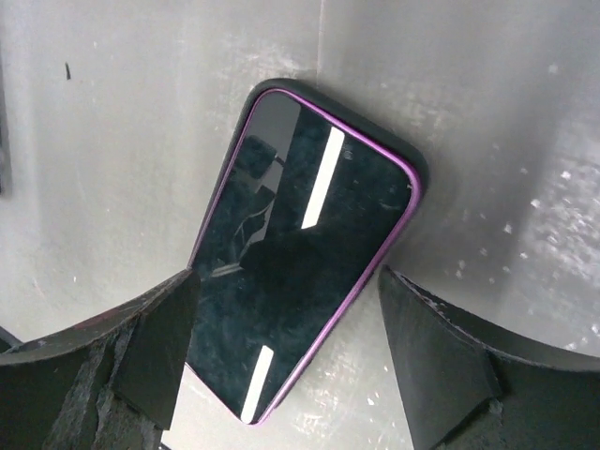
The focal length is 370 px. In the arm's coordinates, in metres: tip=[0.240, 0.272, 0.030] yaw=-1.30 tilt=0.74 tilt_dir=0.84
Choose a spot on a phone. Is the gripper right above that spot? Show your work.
Phone: pixel (317, 191)
Spot straight below the gripper: (290, 277)
Error right in the image ≈ 0.011 m
Error up in the image ≈ 0.036 m
Image right, in the arm's axes = (cos(yaw), sin(yaw)) = (cos(-1.30), sin(-1.30)) = (0.267, -0.964)
Image up, in the arm's axes = (-sin(yaw), cos(yaw)) = (0.964, 0.267)
Move = error right × image right + error up × image up = 0.011 × (0.267, -0.964) + 0.036 × (0.964, 0.267) = (0.038, -0.001) m
New position = tip + move = (0.240, 0.272) + (0.038, -0.001) = (0.278, 0.271) m
Distance to move = √(0.038² + (-0.001)²) = 0.038 m
Lined up (within 0.02 m)? 0.038 ≥ 0.02, so no
